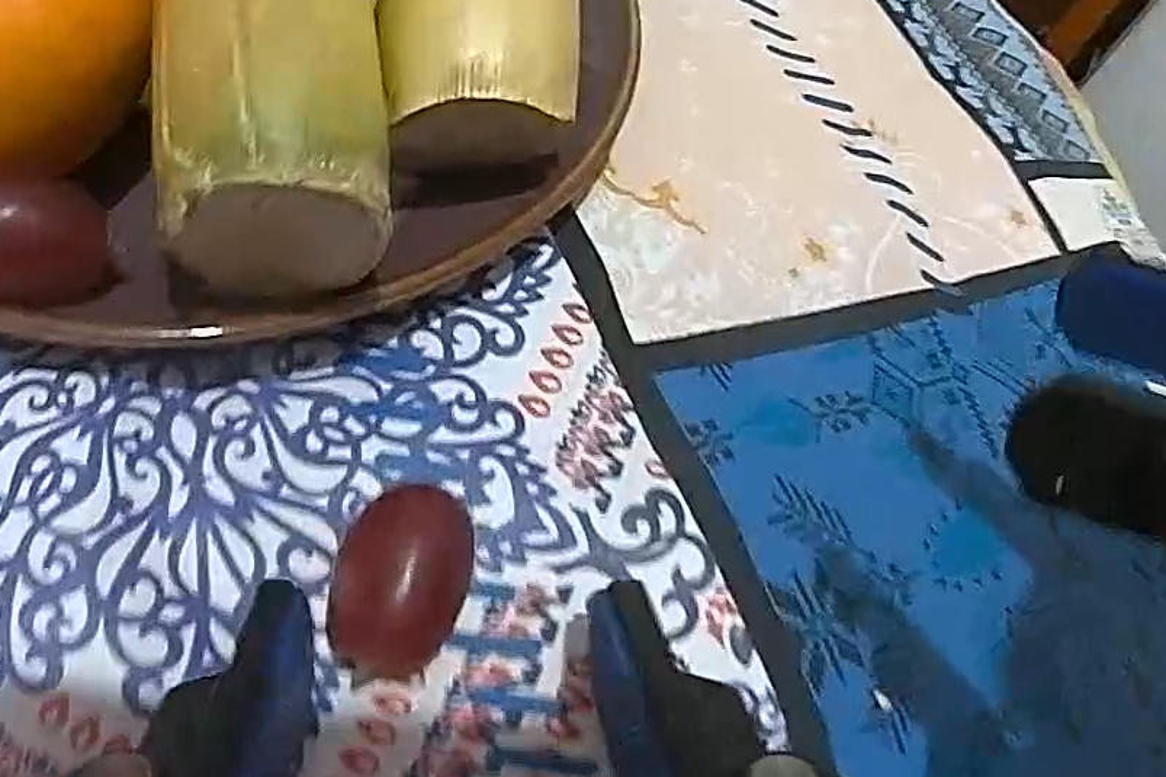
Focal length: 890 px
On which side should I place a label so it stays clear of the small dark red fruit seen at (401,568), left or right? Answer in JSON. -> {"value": "right"}
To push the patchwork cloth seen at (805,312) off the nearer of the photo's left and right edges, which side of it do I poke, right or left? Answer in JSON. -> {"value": "left"}
